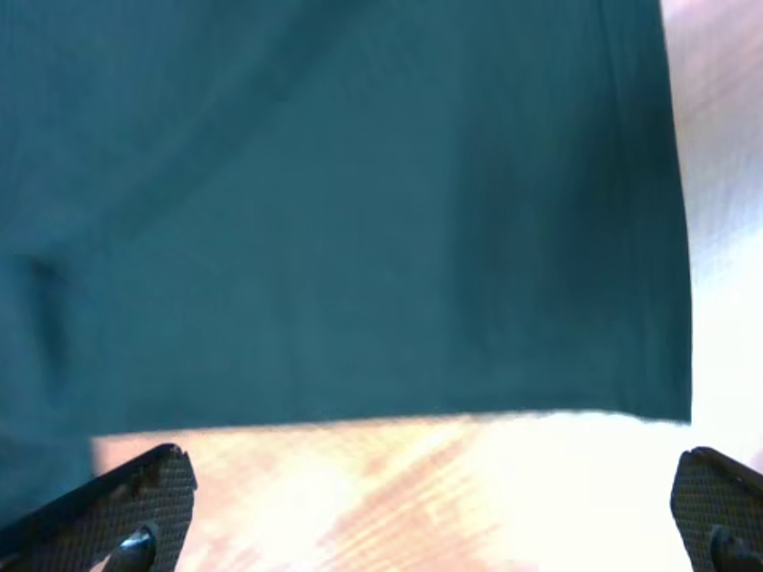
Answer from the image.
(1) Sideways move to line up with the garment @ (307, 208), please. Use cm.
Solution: With respect to the gripper tips, the lateral displacement of the garment @ (307, 208) is 5.6cm to the left.
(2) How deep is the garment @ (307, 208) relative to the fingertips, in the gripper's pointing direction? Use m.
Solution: The forward offset of the garment @ (307, 208) from the gripper's fingertips along the tool axis is 0.148m.
